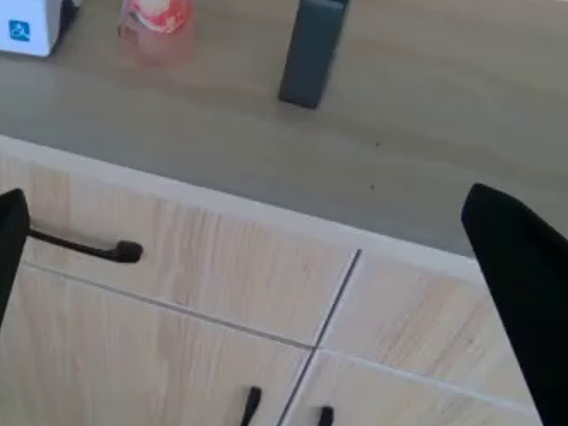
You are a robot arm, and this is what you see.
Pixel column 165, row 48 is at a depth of 477 mm.
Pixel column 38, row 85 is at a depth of 451 mm.
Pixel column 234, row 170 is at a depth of 421 mm.
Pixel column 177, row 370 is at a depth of 591 mm.
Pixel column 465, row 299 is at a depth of 445 mm.
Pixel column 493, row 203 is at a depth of 122 mm.
